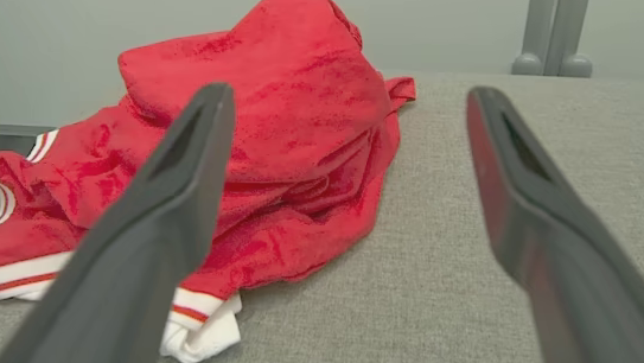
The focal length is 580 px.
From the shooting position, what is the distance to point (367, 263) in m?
0.319

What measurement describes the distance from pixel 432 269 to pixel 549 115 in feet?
0.602

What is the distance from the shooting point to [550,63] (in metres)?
0.785

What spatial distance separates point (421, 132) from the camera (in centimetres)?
40.9

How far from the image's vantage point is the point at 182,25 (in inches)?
31.78

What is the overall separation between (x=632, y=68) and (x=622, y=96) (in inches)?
14.93

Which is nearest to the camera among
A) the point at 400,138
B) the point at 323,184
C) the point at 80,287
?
the point at 80,287

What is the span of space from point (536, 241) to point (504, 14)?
2.418ft

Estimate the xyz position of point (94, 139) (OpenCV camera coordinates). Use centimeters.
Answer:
(-14.9, -2.8, 38.3)

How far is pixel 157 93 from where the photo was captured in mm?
324

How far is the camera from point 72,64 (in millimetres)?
872

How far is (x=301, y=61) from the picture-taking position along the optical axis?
0.303m

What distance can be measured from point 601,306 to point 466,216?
0.277 meters

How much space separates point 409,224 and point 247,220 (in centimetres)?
9.6

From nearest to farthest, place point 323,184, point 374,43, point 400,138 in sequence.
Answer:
point 323,184, point 400,138, point 374,43

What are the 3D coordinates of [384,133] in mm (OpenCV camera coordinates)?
(43, -32, 385)

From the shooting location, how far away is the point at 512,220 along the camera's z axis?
8.4cm

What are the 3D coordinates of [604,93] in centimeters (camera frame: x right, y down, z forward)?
(22.7, -7.0, 45.4)

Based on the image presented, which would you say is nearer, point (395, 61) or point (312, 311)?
point (312, 311)

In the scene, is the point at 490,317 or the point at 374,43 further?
the point at 374,43

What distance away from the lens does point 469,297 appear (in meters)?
0.300

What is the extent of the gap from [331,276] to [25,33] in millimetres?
752

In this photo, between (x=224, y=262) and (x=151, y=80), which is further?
(x=151, y=80)
